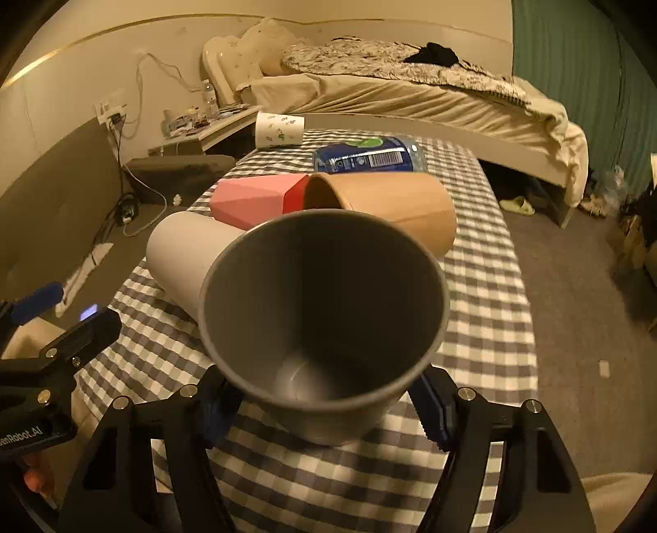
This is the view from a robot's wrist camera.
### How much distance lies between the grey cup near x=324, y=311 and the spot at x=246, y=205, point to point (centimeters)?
12.3 centimeters

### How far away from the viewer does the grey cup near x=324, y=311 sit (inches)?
4.8 inches

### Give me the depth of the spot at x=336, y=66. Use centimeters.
102.1 centimeters

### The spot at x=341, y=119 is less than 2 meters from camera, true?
Yes

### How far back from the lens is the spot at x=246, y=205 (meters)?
0.195 meters

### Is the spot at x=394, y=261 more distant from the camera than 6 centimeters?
Yes

